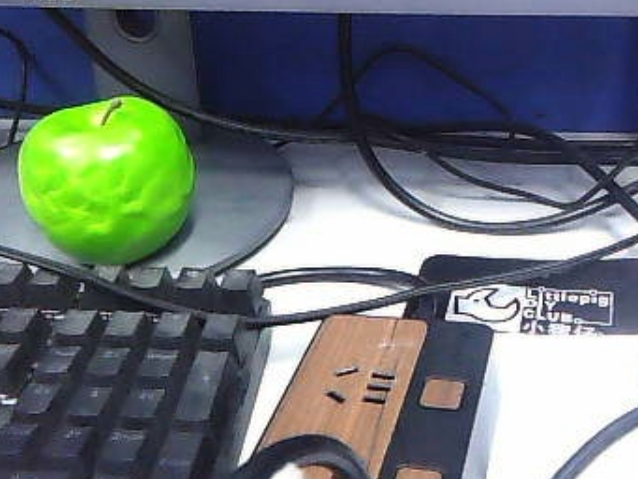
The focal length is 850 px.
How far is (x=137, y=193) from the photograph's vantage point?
1.251 feet

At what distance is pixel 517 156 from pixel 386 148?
3.58 inches

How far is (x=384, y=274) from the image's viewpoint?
0.41 m

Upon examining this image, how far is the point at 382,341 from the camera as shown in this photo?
12.87 inches

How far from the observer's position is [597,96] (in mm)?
539

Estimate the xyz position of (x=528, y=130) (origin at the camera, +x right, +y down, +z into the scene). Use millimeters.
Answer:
(124, -64, 496)

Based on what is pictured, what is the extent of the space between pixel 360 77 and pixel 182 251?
0.630ft

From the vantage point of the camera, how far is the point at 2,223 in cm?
45.5

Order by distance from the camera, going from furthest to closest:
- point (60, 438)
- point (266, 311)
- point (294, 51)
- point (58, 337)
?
point (294, 51) → point (266, 311) → point (58, 337) → point (60, 438)

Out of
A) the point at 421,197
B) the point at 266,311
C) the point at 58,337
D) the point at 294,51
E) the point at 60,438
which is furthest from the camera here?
the point at 294,51

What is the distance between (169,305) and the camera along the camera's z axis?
34.4cm

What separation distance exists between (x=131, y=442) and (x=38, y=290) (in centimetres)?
10.2

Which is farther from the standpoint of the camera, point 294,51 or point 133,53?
point 294,51

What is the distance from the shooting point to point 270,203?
466mm

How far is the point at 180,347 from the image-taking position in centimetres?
32.2

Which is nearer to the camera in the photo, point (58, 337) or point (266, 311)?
point (58, 337)

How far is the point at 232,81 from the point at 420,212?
0.18 meters

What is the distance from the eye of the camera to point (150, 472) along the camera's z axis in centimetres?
28.1

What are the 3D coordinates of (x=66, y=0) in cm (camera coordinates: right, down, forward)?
(-11.6, -11.0, 38.6)

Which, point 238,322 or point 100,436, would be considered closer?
point 100,436

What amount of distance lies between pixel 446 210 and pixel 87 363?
8.91 inches

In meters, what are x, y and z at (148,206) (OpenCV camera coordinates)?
(-0.077, -0.015, 0.387)

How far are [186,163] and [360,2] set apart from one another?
0.11 meters
